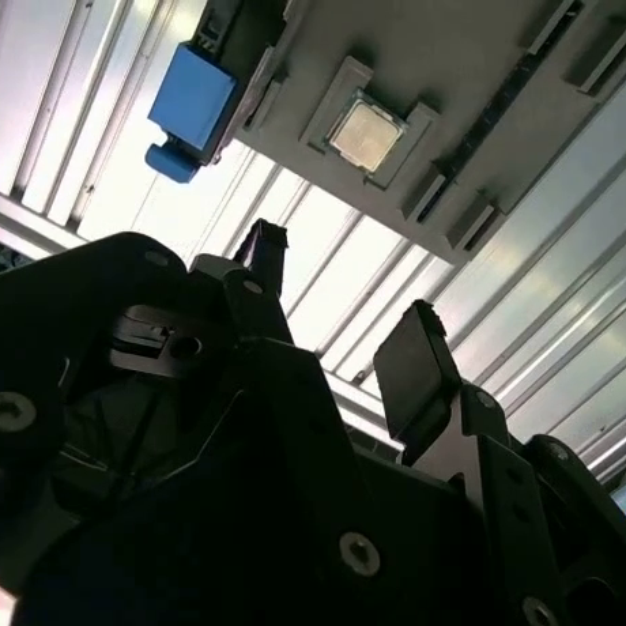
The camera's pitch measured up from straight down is 30°.
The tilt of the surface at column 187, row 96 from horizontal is 1°.
